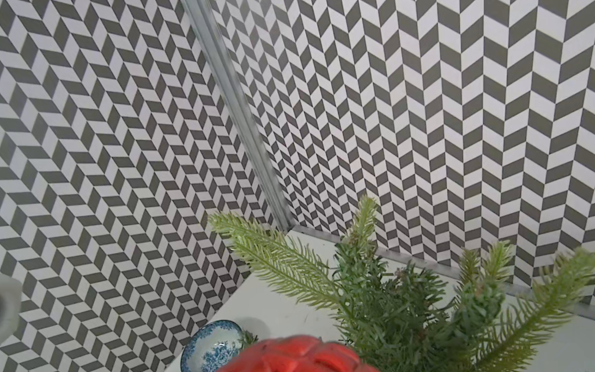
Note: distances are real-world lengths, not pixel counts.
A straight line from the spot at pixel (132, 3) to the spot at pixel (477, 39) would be 47 centimetres long.
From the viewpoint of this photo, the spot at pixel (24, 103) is 48 centimetres away.
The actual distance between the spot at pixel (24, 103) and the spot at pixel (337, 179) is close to 50 centimetres.
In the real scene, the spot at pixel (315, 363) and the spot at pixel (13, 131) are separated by 56 centimetres, point to point.
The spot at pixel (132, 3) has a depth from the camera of 57 centimetres.
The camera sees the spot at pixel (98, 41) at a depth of 54 centimetres.
